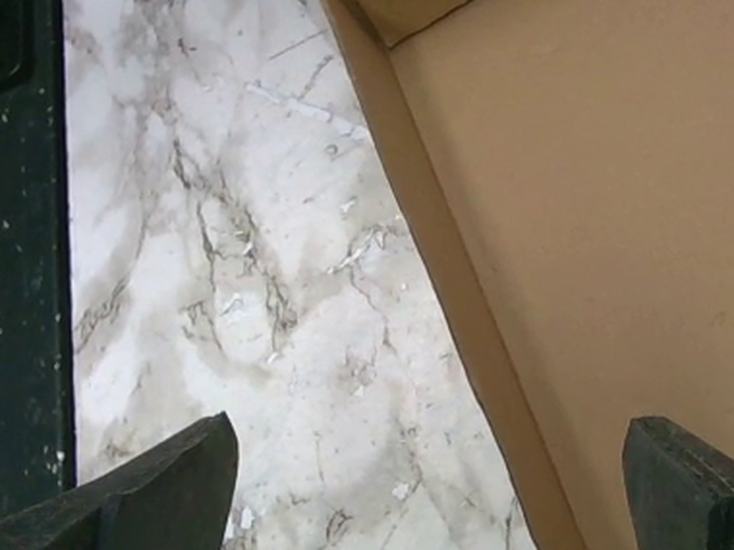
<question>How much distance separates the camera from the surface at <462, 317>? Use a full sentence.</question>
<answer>The distance from the camera to the surface at <462, 317> is 25.6 centimeters.</answer>
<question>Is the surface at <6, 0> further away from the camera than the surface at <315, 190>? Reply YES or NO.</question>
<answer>YES.</answer>
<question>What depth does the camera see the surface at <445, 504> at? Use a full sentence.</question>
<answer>From the lens, the surface at <445, 504> is about 27.7 centimeters away.</answer>
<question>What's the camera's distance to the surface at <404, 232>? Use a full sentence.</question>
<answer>The camera is separated from the surface at <404, 232> by 32.4 centimeters.</answer>
